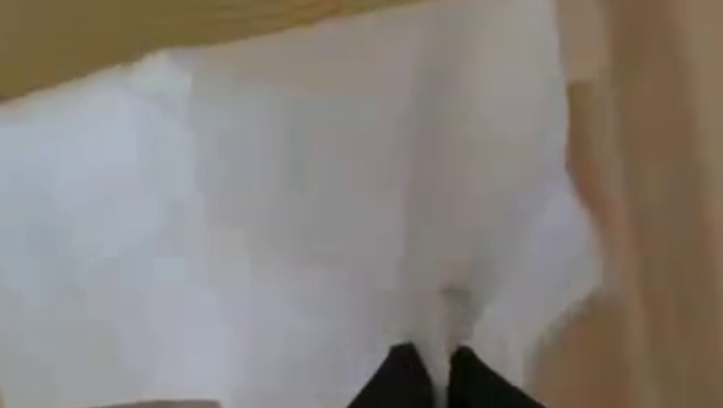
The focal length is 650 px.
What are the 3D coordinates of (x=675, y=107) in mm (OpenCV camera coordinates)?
(144, -44, 300)

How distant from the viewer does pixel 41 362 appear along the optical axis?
26.2 centimetres

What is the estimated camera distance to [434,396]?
0.274 feet

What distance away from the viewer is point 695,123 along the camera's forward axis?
30.3cm

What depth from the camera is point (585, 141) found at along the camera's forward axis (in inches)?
11.58

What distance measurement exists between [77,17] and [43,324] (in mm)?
118

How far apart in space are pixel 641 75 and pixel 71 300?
0.259 metres

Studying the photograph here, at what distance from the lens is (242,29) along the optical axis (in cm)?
26.2

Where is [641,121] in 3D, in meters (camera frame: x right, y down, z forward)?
(0.127, -0.037, 0.298)

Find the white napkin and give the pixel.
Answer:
(239,206)

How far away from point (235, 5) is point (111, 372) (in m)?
0.153

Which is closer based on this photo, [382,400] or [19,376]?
[382,400]

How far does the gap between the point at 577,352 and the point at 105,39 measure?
24.6 cm

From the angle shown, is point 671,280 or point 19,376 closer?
point 19,376

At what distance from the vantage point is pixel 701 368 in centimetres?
32.3

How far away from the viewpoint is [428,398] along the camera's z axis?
3.21 inches

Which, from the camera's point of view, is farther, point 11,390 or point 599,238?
point 599,238

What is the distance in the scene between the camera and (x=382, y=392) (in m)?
0.081
